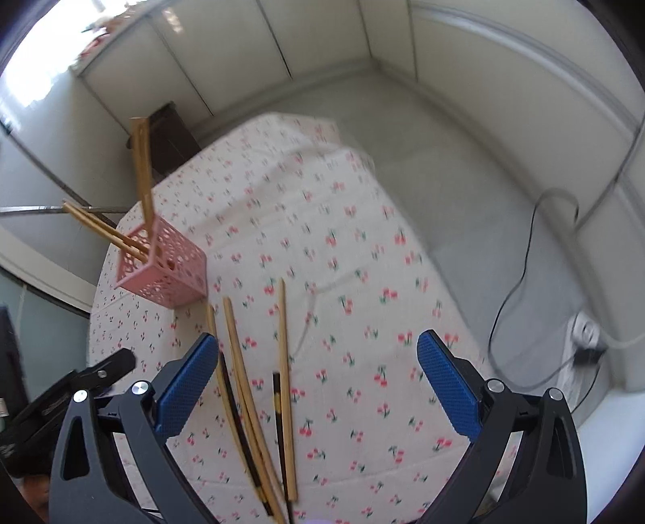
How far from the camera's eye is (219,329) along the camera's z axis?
26.5 centimetres

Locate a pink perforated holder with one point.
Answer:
(161,270)

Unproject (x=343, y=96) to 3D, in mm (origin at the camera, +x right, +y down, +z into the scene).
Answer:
(107, -711, 860)

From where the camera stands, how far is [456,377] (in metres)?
0.07

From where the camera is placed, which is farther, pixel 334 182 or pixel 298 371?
pixel 334 182

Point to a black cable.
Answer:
(520, 282)

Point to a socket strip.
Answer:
(584, 338)

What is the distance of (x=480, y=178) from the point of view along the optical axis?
0.54 metres

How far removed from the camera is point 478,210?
50.7 centimetres

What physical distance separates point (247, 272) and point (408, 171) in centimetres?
53.3

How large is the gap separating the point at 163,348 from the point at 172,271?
0.12 meters

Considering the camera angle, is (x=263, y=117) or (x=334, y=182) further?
(x=263, y=117)

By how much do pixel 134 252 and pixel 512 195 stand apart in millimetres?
800

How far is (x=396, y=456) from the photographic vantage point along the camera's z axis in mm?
164

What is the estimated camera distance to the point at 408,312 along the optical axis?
218mm

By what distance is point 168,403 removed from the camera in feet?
0.20

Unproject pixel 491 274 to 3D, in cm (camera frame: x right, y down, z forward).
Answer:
(37.4, 1.7, 44.1)

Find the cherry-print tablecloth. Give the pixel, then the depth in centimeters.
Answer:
[322, 241], 27.5 centimeters

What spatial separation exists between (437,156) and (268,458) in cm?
76.6

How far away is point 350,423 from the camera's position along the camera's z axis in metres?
0.19

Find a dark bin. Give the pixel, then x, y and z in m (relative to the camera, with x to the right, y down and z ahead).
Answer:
[169,133], at (-0.555, -0.496, 0.708)

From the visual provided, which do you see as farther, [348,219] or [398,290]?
[348,219]
